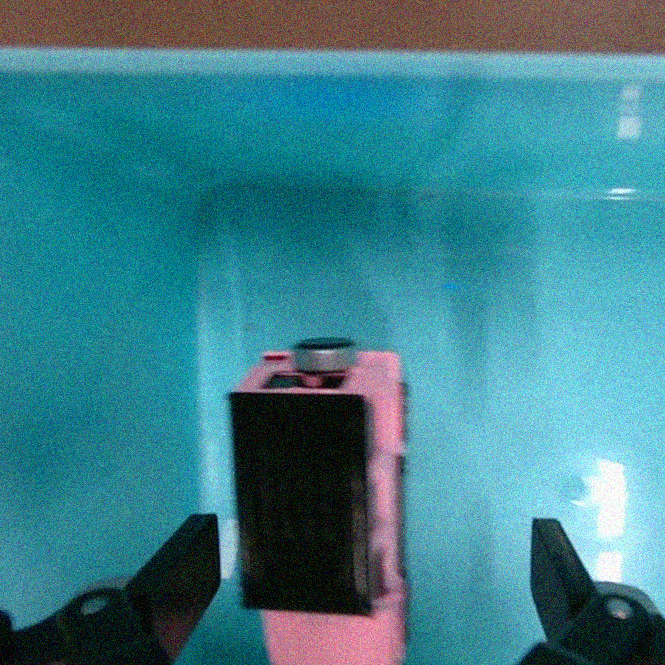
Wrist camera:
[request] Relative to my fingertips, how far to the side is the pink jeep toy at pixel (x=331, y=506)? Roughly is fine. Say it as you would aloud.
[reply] Left: one centimetre.
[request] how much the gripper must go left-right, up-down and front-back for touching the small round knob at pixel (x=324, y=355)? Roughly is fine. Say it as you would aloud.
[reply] Left: one centimetre, up: six centimetres and back: one centimetre.
